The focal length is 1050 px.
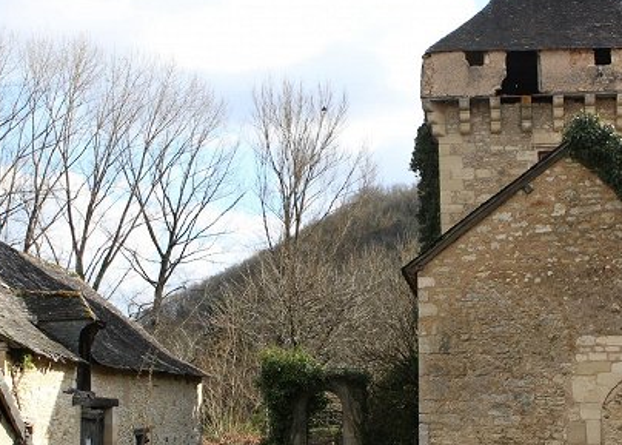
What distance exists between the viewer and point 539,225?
1406 cm

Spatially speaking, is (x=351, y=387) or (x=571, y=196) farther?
(x=351, y=387)

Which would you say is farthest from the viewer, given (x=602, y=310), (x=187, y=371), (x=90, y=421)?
(x=187, y=371)

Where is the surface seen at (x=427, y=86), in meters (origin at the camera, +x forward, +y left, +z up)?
(18.46, -2.06, 2.39)

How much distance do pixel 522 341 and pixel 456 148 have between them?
5.53 m

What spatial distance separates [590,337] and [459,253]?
81.3 inches

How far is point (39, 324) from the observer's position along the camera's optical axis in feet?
58.0

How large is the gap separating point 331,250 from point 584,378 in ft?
72.4

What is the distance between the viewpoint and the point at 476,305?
46.4 ft

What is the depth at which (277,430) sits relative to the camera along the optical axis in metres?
21.5

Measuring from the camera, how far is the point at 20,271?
19613mm

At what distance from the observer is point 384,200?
50496 mm

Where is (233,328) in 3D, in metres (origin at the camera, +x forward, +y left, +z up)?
(32.81, 2.42, -3.31)

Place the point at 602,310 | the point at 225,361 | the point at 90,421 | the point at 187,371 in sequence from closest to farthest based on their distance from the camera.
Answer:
the point at 602,310 < the point at 90,421 < the point at 187,371 < the point at 225,361

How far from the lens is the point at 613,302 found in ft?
44.9

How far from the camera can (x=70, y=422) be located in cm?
1704

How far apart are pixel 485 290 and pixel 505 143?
5109 mm

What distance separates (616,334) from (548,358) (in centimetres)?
93

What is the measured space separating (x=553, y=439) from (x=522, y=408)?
0.55m

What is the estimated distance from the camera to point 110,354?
1911 centimetres

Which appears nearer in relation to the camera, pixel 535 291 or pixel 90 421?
pixel 535 291

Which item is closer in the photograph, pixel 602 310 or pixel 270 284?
pixel 602 310

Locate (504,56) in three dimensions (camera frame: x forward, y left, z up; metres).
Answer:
(18.58, -3.45, 2.97)
